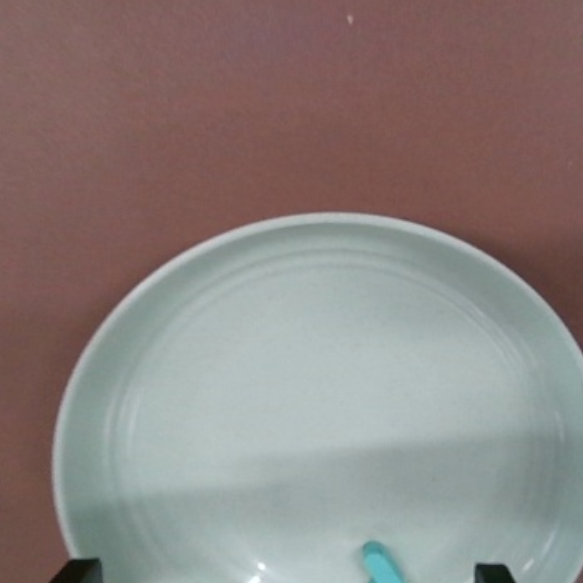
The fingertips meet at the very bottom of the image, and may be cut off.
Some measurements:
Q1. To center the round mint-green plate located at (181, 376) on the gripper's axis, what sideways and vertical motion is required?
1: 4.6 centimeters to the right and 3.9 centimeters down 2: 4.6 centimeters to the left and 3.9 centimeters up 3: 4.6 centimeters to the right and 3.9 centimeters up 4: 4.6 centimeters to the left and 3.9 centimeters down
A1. 2: 4.6 centimeters to the left and 3.9 centimeters up

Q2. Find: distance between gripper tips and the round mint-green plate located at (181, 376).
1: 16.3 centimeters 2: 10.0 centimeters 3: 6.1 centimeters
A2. 2: 10.0 centimeters

